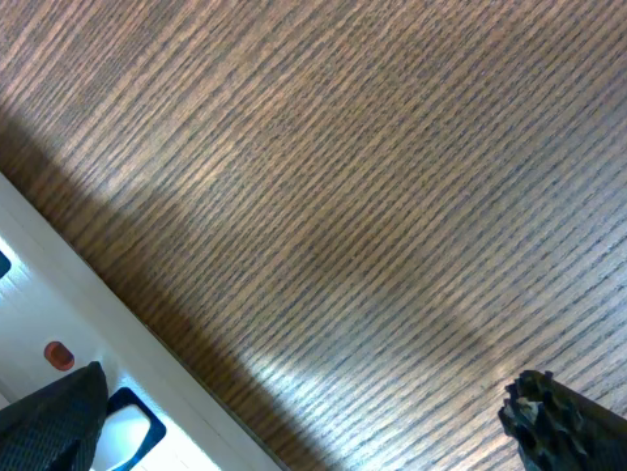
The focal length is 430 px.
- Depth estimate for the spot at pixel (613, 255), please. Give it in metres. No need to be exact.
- 0.10 metres
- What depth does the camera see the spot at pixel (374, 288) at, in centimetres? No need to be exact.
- 11 centimetres
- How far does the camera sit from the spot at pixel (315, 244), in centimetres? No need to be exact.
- 11 centimetres
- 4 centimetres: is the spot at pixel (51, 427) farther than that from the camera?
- Yes
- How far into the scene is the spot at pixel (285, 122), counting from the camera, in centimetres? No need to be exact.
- 10 centimetres
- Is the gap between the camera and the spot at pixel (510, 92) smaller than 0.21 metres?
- Yes
